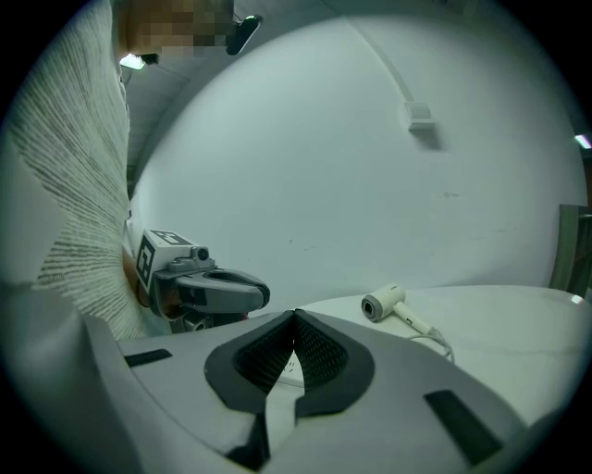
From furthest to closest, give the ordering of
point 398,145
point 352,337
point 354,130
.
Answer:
1. point 354,130
2. point 398,145
3. point 352,337

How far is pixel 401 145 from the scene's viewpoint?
0.34 m

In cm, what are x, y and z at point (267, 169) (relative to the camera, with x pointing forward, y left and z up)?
(52.1, 11.5, 27.0)

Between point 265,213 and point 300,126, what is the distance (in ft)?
1.20

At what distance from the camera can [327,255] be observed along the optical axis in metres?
0.50

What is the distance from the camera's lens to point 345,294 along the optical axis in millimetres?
493

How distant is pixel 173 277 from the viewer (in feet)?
0.41

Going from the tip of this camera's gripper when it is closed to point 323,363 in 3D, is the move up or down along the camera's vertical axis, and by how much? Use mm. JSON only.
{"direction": "down", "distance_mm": 23}

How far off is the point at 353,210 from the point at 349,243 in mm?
114

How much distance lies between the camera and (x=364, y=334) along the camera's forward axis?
63 mm

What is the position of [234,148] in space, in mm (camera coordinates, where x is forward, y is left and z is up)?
(562, 292, 418)

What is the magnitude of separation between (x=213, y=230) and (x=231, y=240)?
150mm

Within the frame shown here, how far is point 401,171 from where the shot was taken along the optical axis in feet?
1.17

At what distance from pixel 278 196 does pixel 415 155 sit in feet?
1.65

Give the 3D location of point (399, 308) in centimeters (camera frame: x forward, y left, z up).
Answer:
(29.5, -26.9, -18.8)

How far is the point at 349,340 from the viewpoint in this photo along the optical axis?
60 mm

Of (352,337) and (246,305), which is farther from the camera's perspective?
(246,305)

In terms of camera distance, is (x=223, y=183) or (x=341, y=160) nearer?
(x=341, y=160)

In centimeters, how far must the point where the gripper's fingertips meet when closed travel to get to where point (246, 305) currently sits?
4.7

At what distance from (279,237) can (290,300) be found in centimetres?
28.2

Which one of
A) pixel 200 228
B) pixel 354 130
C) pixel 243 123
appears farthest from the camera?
pixel 200 228

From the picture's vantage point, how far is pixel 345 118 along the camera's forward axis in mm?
381

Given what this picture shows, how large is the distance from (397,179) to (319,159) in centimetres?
26.4

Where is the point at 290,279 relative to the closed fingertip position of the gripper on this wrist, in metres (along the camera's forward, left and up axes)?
(0.461, 0.017, -0.121)

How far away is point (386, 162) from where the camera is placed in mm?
369

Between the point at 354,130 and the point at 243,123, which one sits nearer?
the point at 354,130

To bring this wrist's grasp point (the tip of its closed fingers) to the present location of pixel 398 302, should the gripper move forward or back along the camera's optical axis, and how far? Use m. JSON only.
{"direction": "forward", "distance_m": 0.204}
